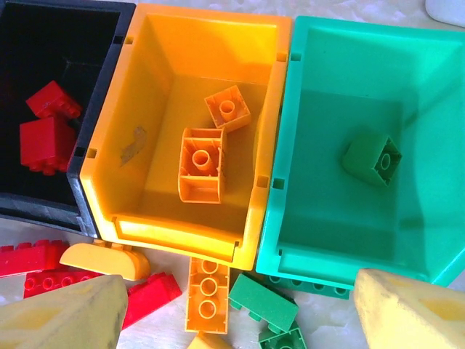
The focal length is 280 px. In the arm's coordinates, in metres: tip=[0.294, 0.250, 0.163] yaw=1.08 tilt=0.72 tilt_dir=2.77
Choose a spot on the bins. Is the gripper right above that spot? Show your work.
Bins: pixel (269, 109)
Spot straight below the gripper: (257, 269)
Offset right in the image ≈ 0.015 m
Offset up in the image ≈ 0.101 m
Image right, in the arm's axes = (cos(yaw), sin(yaw)) = (cos(1.08), sin(1.08)) = (0.471, 0.882)
Image up, in the arm's axes = (-sin(yaw), cos(yaw)) = (-0.882, 0.471)
Move = offset right × image right + offset up × image up = 0.015 × (0.471, 0.882) + 0.101 × (-0.882, 0.471) = (-0.082, 0.061) m
Target = tip + move = (0.294, 0.250) + (-0.082, 0.061) = (0.212, 0.311) m
Length of the move = √((-0.082)² + 0.061²) = 0.102 m
Lined up (within 0.02 m)? 0.102 ≥ 0.02, so no
